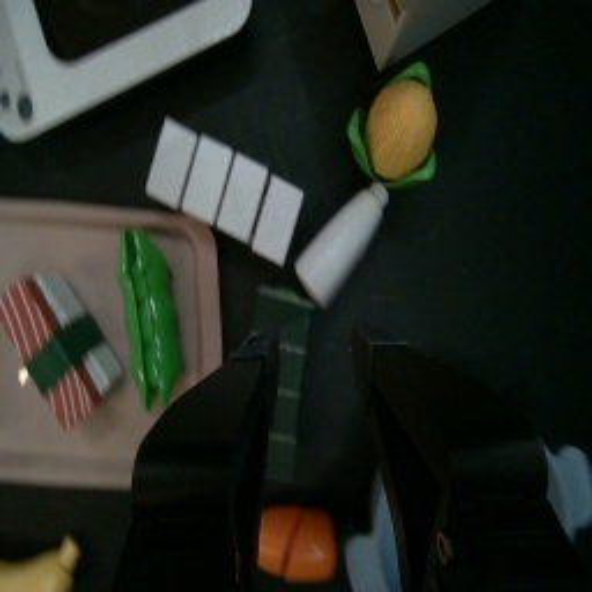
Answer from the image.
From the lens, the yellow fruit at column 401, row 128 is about 8.5 inches away.
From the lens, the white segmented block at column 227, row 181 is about 9.0 inches away.
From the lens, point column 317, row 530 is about 10.4 inches away.
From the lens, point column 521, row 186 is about 10.9 inches away.
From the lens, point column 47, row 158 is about 10.3 inches away.
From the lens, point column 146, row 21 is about 9.9 inches away.
